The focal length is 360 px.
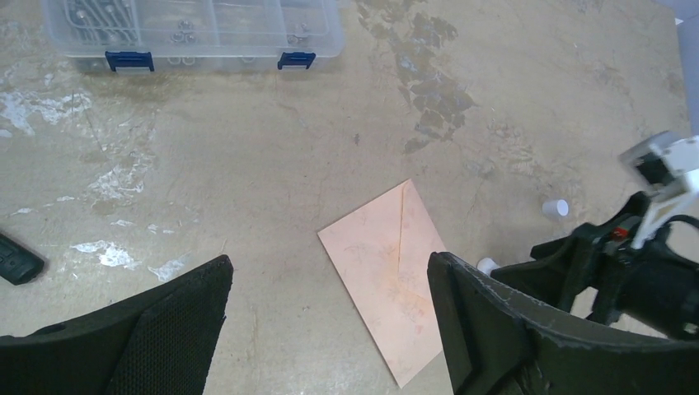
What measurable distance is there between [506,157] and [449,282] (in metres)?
0.34

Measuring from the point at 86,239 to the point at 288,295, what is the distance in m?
0.15

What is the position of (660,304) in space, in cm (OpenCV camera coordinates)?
(21.0, 7.1, 24.0)

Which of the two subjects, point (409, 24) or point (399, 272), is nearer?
point (399, 272)

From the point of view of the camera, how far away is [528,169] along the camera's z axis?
42.8cm

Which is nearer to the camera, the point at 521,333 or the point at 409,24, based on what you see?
the point at 521,333

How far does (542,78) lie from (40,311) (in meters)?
0.56

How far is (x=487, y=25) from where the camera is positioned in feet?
1.42

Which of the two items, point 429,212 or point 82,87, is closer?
point 82,87

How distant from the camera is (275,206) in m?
0.30

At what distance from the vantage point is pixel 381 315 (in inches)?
12.67

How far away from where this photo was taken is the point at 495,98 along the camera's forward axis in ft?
1.38

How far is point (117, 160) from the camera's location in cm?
25.6

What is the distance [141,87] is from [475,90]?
1.104 ft

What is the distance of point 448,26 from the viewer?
406 mm

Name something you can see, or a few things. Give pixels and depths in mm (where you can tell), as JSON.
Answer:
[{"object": "salmon-pink envelope", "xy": [387, 280], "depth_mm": 329}, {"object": "clear parts box", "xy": [194, 29]}]

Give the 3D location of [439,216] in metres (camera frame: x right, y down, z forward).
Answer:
(0.087, 0.016, 0.365)

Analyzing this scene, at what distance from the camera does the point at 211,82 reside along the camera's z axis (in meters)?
0.29
